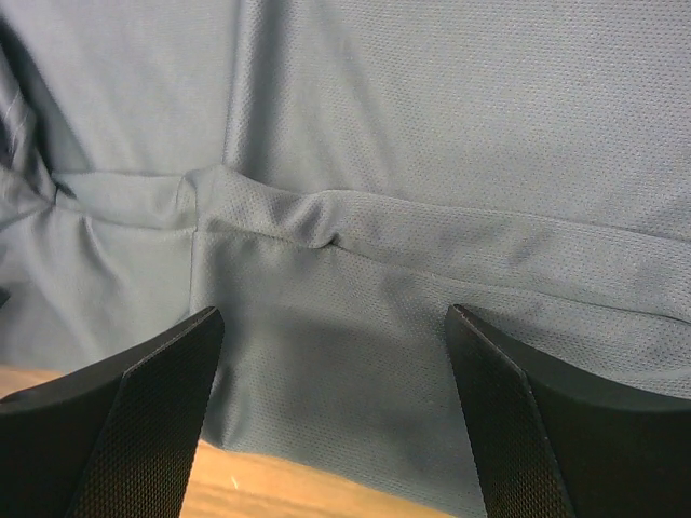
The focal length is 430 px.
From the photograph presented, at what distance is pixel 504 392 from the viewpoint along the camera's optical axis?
3.81 inches

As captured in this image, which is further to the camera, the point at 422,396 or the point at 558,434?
the point at 422,396

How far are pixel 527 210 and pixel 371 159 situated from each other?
5.8 cm

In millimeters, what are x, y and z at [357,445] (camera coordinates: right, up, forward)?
(4, -69, 158)

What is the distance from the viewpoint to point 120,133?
0.639 ft

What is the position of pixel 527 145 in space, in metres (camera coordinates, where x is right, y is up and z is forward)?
(0.060, 0.039, 0.141)

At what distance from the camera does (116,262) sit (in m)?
0.200

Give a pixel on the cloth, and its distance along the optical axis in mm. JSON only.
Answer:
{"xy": [346, 356], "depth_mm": 158}

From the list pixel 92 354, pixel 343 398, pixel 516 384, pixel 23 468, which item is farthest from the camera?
pixel 92 354

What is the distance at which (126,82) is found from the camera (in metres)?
0.191

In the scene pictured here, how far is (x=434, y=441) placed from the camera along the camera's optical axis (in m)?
0.153

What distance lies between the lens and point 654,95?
128 mm

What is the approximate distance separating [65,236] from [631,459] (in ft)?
0.771

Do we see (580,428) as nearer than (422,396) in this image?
Yes

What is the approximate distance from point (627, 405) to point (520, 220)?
89mm

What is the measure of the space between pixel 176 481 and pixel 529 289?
0.399ft

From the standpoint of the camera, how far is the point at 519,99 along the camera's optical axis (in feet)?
0.462

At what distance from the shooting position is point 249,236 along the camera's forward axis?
0.161 meters
